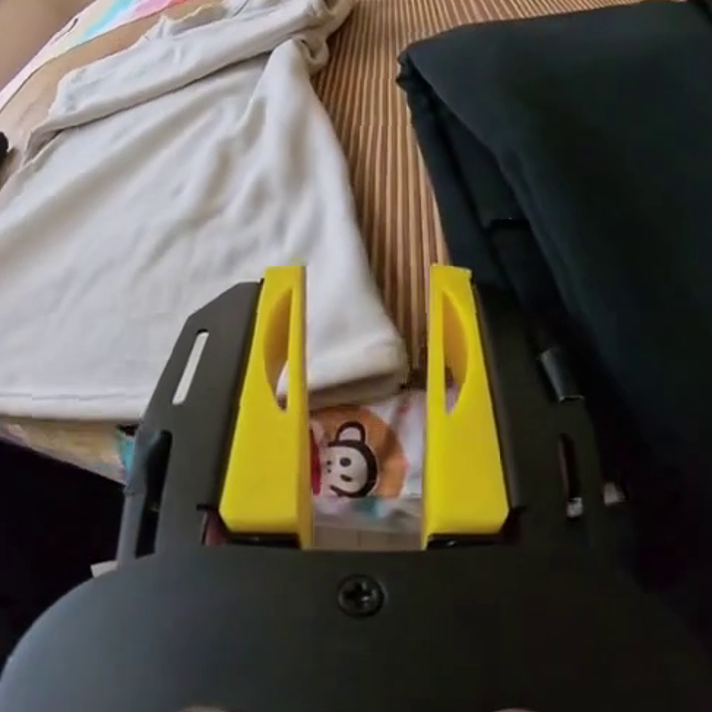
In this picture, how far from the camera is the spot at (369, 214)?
The depth is 26.4 cm.
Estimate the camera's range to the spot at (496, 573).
The spot at (496, 573) sits about 5.2 cm away.
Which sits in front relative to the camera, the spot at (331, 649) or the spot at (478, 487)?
The spot at (331, 649) is closer to the camera.
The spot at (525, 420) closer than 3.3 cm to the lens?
No
